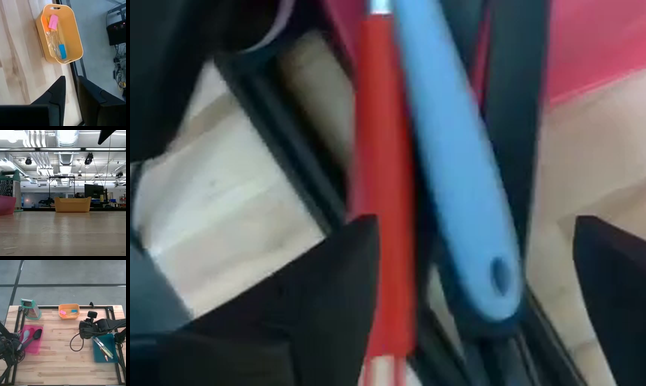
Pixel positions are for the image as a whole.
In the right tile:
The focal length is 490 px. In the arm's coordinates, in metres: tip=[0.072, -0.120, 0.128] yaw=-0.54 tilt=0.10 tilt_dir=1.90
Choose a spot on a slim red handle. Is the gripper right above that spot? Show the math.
Slim red handle: at (385, 177)
Going straight down, the gripper lands at: (478, 172)
Error right in the picture ≈ -0.030 m
Error up in the picture ≈ -0.003 m
Picture right, in the arm's axes = (cos(yaw), sin(yaw)) = (cos(-0.54), sin(-0.54)) = (0.858, -0.514)
Picture up, in the arm's axes = (-sin(yaw), cos(yaw)) = (0.514, 0.858)
Move = error right * picture right + error up * picture up = -0.030 * (0.858, -0.514) + (-0.003) * (0.514, 0.858) = (-0.027, 0.013) m
Goal = tip + move = (0.072, -0.120) + (-0.027, 0.013) = (0.045, -0.107) m
Distance to move = sqrt((-0.027)^2 + 0.013^2) = 0.030 m
Lined up (within 0.02 m)? 0.030 >= 0.02, so no
